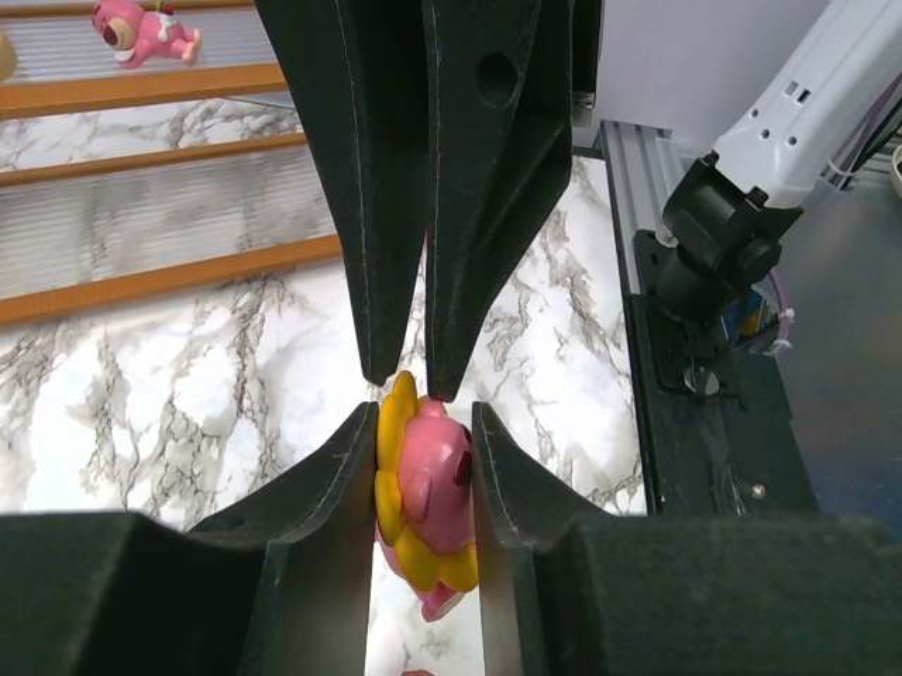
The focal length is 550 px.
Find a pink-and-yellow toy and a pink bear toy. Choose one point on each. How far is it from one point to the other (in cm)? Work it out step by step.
Pink-and-yellow toy: pixel (424, 506), depth ≈ 12.8 cm
Pink bear toy: pixel (138, 34), depth ≈ 36.8 cm
Difference in the image plane ≈ 32.2 cm
Depth difference = 36.8 - 12.8 = 24.0 cm
Total distance = √(difference in the image plane² + depth difference²) = √(32.2² + 24.0²) = 40.2 cm
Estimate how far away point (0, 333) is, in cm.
41.9
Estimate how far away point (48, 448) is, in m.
0.369
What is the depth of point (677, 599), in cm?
3.1
